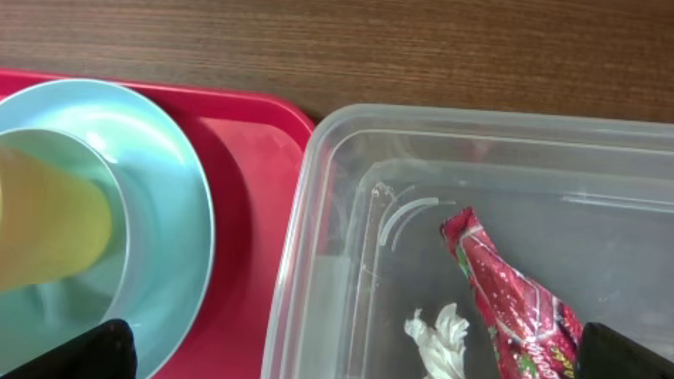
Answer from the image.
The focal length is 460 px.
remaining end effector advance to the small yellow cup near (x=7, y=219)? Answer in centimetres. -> 8.3 centimetres
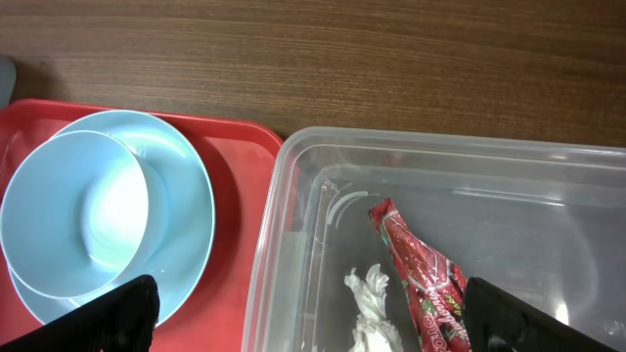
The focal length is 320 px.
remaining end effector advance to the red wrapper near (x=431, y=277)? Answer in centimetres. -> 9.4 centimetres
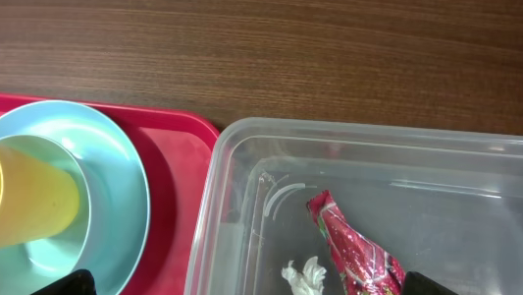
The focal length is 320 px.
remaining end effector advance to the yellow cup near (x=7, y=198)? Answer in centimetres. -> 8.3 centimetres
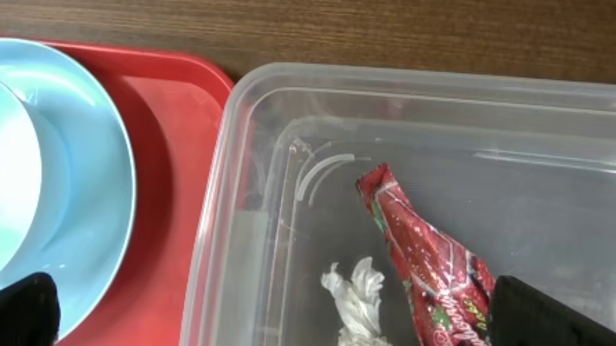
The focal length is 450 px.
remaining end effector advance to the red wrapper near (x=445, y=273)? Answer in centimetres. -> 9.5 centimetres
